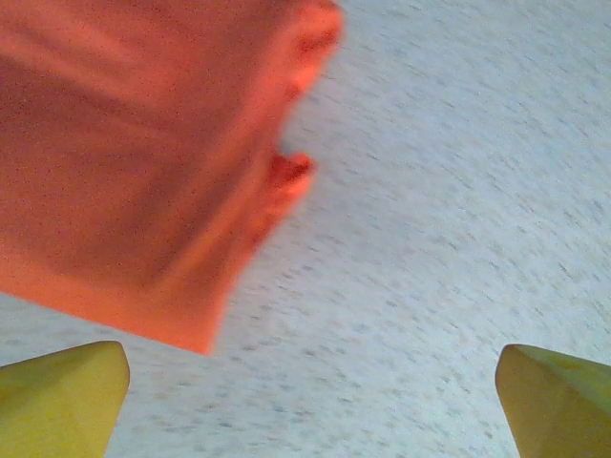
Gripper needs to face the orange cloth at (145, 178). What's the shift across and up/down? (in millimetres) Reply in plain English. 71 mm left and 20 mm up, then it's aligned.
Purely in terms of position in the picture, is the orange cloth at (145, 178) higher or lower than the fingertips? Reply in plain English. The orange cloth at (145, 178) is higher in the picture.
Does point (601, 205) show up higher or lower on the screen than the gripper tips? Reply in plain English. In the image, point (601, 205) appears higher than the gripper tips.
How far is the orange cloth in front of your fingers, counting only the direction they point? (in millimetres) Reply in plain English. I'd say 82 mm.
